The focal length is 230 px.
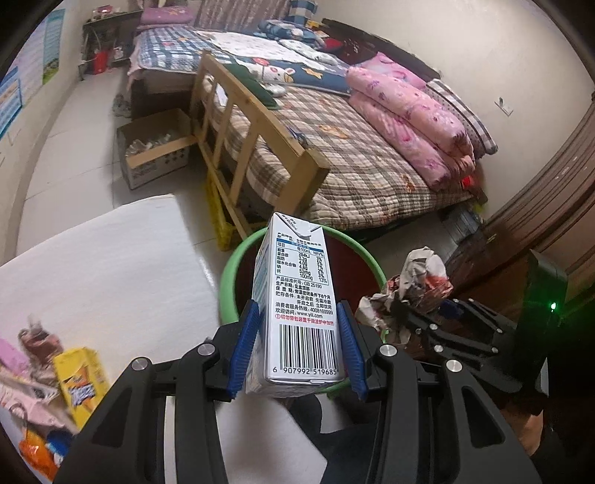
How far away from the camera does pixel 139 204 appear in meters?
0.278

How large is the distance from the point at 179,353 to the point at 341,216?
0.384m

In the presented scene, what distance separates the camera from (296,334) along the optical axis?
0.102 metres

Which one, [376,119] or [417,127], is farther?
[376,119]

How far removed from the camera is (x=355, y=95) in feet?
3.317

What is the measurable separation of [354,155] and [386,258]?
59.8 centimetres

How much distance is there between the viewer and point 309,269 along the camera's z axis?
127mm

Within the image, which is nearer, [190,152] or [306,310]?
[306,310]

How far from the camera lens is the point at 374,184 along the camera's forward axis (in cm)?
62.8

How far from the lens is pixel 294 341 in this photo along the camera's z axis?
99 millimetres

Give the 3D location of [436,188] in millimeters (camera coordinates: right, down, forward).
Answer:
(615, -277, 860)

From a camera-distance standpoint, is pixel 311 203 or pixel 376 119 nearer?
pixel 311 203

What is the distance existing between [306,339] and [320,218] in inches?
12.28

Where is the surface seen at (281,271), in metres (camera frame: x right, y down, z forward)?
(-0.009, 0.011, 0.119)

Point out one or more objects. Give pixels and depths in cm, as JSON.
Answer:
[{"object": "white milk carton", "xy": [298, 309], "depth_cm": 10.8}]

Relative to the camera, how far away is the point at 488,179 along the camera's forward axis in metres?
1.359

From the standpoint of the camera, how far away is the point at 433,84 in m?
1.027

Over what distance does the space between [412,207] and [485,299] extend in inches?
16.10
